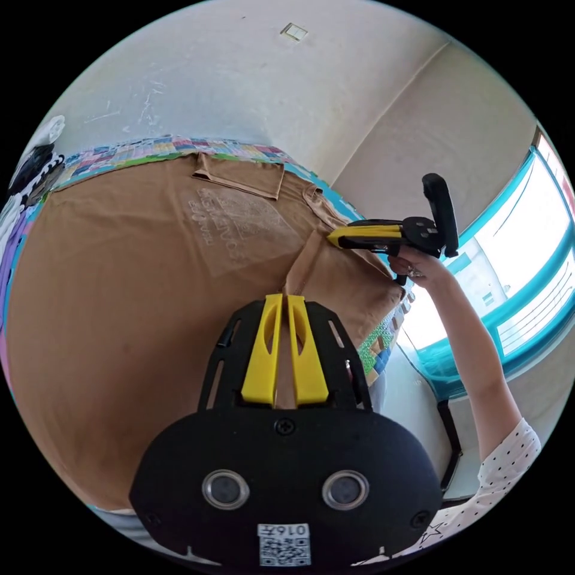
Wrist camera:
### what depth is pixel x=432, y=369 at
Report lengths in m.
It's about 1.437 m away.

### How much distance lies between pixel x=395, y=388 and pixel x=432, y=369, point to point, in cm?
It's about 76.7 cm.

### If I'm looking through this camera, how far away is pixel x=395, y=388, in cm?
Close to 120.7 cm.

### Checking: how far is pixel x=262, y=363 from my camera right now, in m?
0.073 m from the camera.

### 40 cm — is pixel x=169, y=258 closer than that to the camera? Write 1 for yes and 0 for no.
1

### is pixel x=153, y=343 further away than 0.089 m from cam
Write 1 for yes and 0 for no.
1

